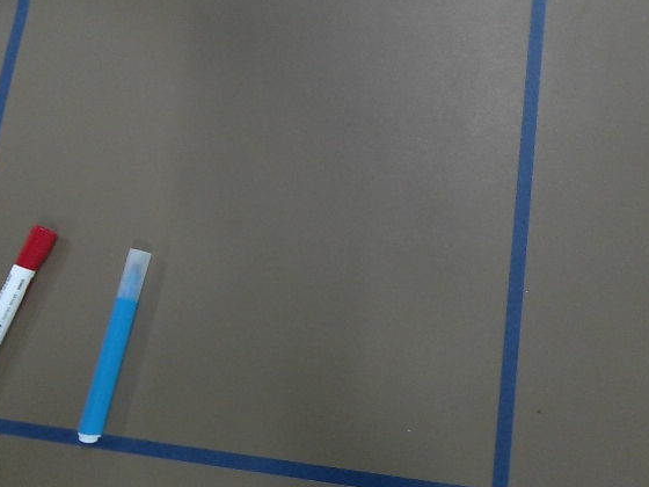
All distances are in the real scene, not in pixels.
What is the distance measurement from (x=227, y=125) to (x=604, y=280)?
0.938 feet

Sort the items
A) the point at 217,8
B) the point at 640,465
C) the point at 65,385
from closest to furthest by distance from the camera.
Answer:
1. the point at 640,465
2. the point at 65,385
3. the point at 217,8

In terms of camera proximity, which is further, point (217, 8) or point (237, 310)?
point (217, 8)

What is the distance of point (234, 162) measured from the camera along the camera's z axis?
393 millimetres

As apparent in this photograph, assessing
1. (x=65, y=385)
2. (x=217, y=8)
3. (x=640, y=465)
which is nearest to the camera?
(x=640, y=465)

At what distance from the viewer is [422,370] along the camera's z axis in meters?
0.36

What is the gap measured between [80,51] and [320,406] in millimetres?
326

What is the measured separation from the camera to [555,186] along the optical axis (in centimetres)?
37.1

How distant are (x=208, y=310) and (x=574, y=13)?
0.34m

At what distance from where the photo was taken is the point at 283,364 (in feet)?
1.21

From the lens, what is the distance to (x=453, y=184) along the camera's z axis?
37.7 cm

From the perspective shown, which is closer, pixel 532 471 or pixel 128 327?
pixel 532 471

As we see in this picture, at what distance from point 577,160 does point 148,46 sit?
330 millimetres

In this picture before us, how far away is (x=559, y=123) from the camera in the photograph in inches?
14.87

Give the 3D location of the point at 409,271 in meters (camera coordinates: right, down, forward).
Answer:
(0.059, 0.020, 0.370)

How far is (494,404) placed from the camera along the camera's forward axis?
353 millimetres

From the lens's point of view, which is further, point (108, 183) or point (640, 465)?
point (108, 183)

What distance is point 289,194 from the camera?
386 mm

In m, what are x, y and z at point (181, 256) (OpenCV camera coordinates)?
(-0.103, 0.010, 0.385)

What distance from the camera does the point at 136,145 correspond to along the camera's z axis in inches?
15.80

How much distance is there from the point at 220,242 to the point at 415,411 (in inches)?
6.97

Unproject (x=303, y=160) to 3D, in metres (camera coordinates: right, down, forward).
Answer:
(-0.016, -0.060, 0.389)

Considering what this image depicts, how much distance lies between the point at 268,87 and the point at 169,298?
17.1 centimetres
